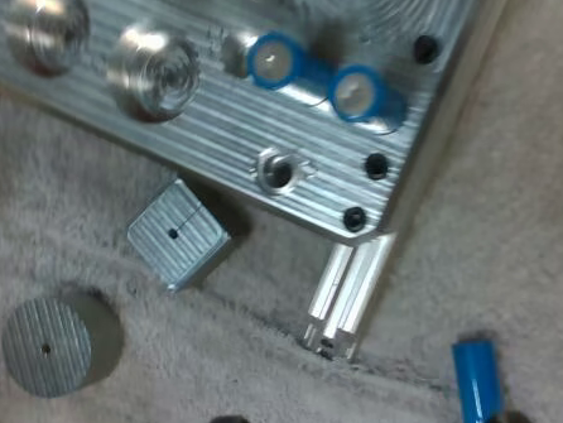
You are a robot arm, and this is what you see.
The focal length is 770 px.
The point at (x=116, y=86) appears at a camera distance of 32.8 cm.
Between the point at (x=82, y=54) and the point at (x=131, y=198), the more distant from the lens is the point at (x=131, y=198).
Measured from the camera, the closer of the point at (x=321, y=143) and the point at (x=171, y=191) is the point at (x=321, y=143).
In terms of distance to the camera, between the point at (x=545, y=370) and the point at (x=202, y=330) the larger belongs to the point at (x=202, y=330).
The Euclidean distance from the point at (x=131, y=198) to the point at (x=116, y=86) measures 7.9 cm.
